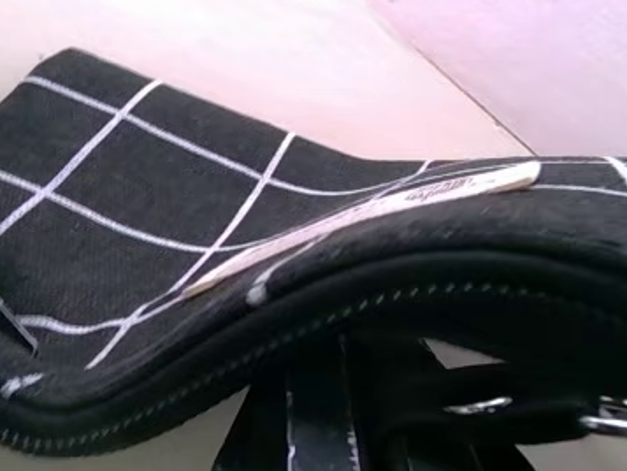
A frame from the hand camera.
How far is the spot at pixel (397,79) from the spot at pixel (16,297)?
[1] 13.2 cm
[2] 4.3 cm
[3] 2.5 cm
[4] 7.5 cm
1
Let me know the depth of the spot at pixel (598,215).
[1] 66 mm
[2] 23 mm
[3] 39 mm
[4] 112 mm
1
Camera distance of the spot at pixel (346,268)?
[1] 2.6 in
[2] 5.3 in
1
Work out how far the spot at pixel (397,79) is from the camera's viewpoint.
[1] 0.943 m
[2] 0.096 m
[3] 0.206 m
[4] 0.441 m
3
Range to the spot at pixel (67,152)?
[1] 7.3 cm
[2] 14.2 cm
2
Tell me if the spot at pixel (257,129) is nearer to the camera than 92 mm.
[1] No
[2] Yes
1
